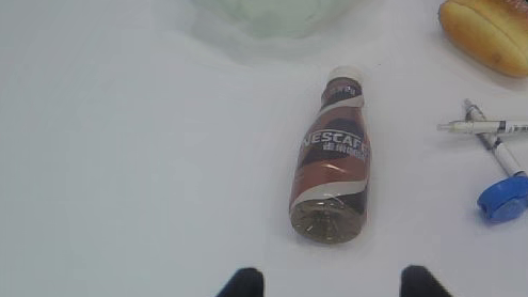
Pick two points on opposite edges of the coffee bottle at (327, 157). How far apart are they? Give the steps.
Actual size ≈ 5.6 cm
Edge pixels: (298, 154), (370, 163)
Size in the image = sqrt((370 - 298)^2 + (163 - 154)^2) = 73 px
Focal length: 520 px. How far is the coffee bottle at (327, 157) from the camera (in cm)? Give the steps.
Depth = focal length * actual size / size in the image = 520 * 5.6 / 73 = 39.9 cm
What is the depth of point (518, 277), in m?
0.391
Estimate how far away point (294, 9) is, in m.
0.593
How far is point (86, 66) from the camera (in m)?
0.529
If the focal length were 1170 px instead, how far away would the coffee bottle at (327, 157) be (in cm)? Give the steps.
Depth = focal length * actual size / size in the image = 1170 * 5.6 / 73 = 89.8 cm
